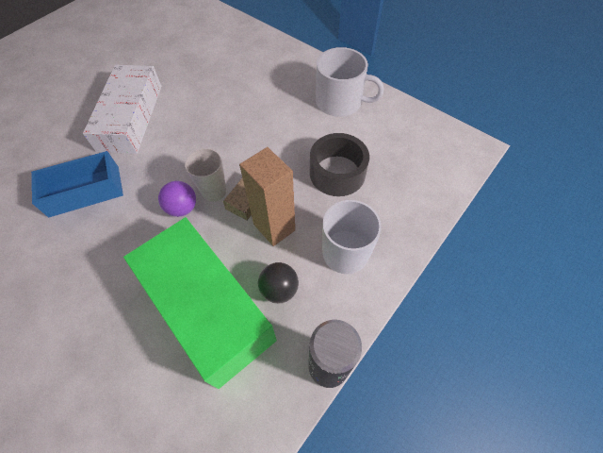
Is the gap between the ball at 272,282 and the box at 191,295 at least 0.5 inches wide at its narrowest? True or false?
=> true
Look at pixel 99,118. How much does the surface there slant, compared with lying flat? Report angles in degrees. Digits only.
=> 0
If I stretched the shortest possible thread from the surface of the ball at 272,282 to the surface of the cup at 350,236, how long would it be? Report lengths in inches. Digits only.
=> 2.0
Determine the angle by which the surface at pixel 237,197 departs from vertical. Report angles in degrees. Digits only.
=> 90
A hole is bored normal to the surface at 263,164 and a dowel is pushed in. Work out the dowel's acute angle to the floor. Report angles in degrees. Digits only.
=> 90
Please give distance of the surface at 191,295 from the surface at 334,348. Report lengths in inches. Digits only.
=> 7.5
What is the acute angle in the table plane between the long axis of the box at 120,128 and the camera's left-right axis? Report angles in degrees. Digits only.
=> 86
